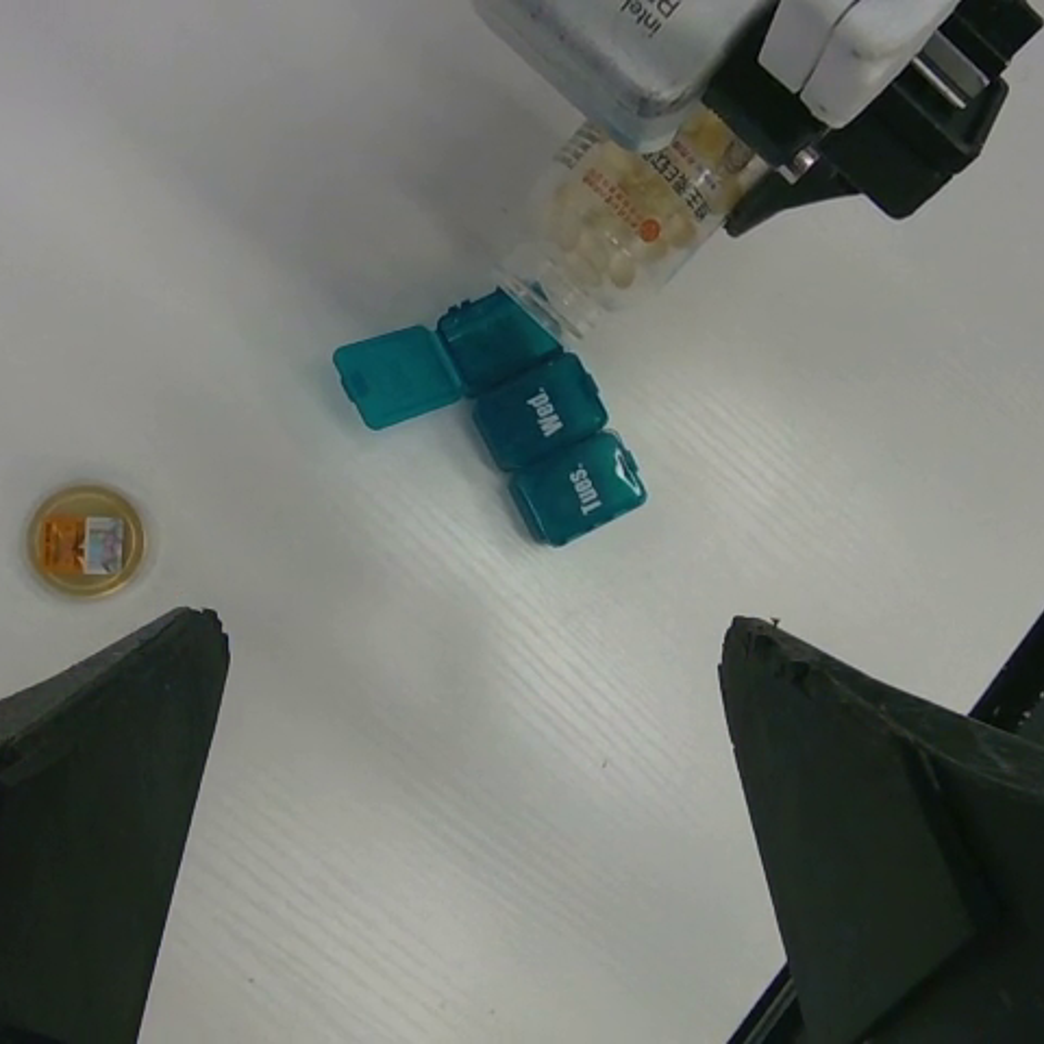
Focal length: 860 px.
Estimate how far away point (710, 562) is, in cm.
31.3
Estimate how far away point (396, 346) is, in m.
0.273
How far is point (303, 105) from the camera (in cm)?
30.1
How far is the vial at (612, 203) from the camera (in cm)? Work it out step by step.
True size ≈ 4.9 cm
Endpoints: (560, 151), (678, 269)
Apparent size = sqrt((678 - 560)^2 + (269 - 151)^2) = 167 px
Depth = focal length * true size / apparent size = 860 * 4.9 / 167 = 25.2 cm
